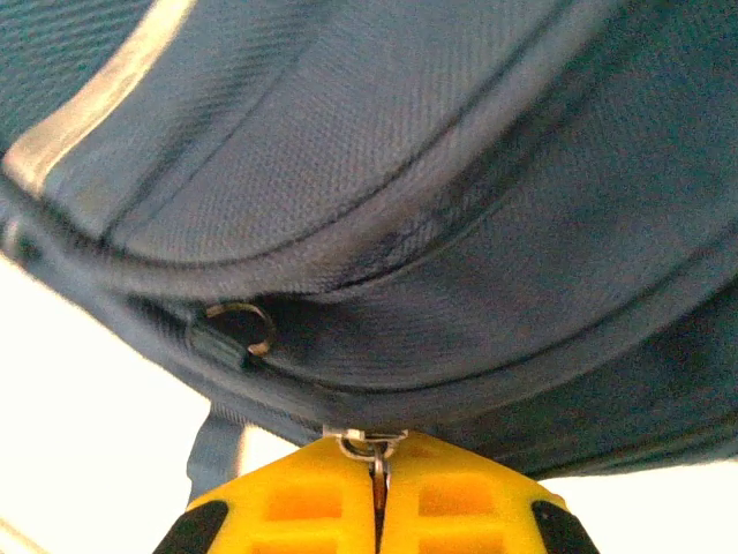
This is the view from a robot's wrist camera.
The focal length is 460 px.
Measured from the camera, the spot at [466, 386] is 3.8 inches away.
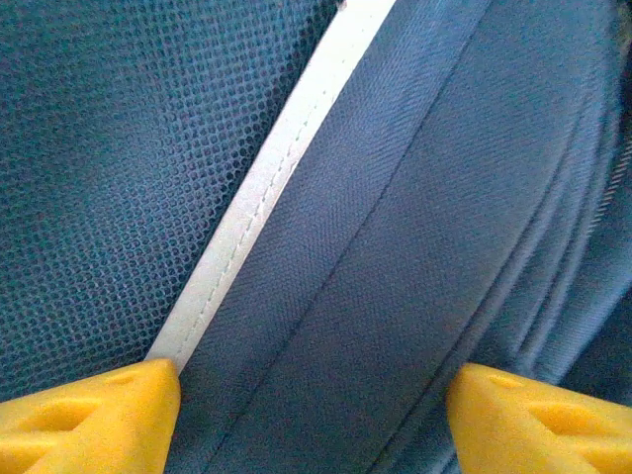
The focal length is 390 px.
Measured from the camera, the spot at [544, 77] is 3.6 inches away.
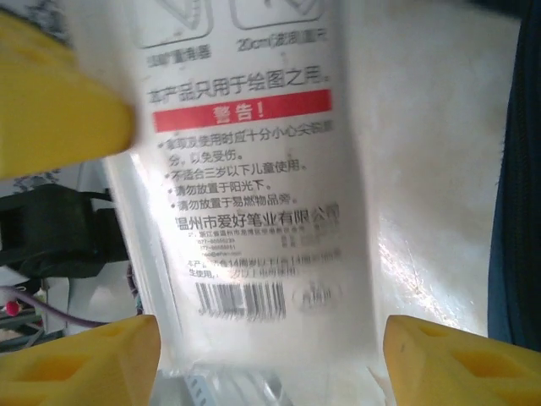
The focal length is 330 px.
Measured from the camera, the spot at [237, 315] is 4.7 inches away.
